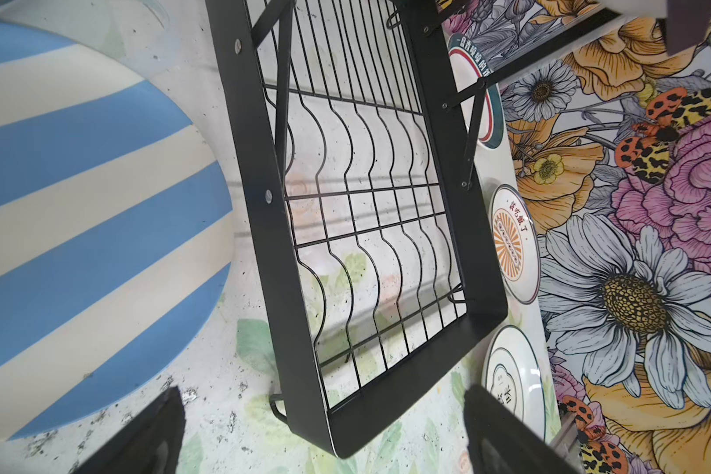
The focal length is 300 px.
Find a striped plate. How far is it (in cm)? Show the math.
Location: (74, 228)
Edges: (73, 42), (73, 420)
Size in the image = 420 - 42 = 378 px
Actual size ≈ 20.1 cm
Depth = focal length * actual size / size in the image = 300 * 20.1 / 378 = 16.0 cm
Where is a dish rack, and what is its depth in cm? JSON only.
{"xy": [385, 296], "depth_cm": 31.8}
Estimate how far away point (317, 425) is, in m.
0.171
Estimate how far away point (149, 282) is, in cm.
18.7
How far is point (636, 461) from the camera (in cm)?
54.9
